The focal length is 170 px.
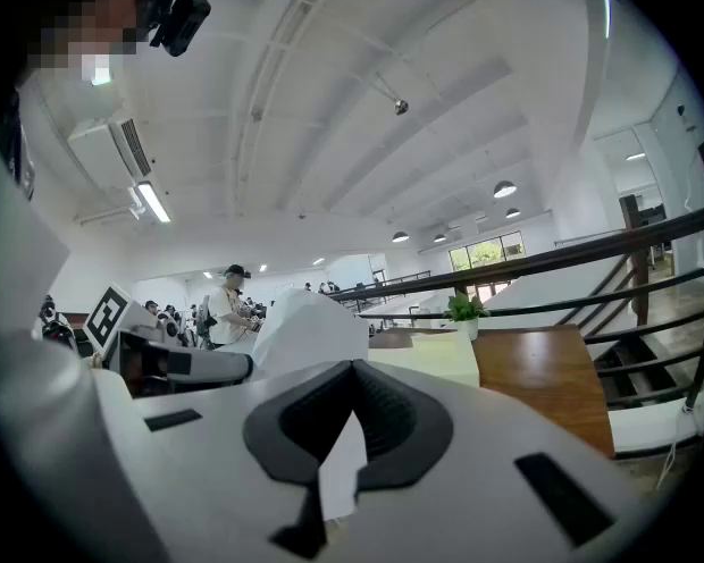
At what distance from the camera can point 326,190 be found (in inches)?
153.28

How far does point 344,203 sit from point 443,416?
5012 mm

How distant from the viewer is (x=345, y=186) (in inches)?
153.19

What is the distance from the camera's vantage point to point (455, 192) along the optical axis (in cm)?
416.8

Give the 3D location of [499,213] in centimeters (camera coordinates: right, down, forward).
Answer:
(476.8, -217.5, 435.3)

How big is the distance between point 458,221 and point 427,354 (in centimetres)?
646.4

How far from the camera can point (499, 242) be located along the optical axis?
4.760 metres

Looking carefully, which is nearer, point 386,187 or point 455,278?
point 455,278

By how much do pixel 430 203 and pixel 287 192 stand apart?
4057 millimetres

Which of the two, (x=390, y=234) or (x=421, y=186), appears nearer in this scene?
(x=421, y=186)

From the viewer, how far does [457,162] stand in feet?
10.362

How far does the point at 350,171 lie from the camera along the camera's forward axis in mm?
3445

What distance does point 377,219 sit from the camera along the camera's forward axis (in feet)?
18.201

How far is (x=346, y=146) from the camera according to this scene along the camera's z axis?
2.761 metres

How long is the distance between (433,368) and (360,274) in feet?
17.160

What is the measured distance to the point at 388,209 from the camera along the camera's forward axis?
503.9 cm

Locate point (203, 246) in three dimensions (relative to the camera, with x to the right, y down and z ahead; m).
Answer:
(-3.661, -0.846, 3.428)

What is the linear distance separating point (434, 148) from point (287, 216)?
391.8 cm

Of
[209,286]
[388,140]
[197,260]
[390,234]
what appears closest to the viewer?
[388,140]

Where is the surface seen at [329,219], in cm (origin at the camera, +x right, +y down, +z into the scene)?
(-65.7, -183.9, 490.7)

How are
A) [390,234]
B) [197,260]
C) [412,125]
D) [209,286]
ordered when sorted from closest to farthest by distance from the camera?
[412,125] < [197,260] < [209,286] < [390,234]

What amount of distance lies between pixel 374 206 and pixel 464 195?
9.245ft

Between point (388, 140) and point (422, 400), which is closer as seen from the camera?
point (422, 400)
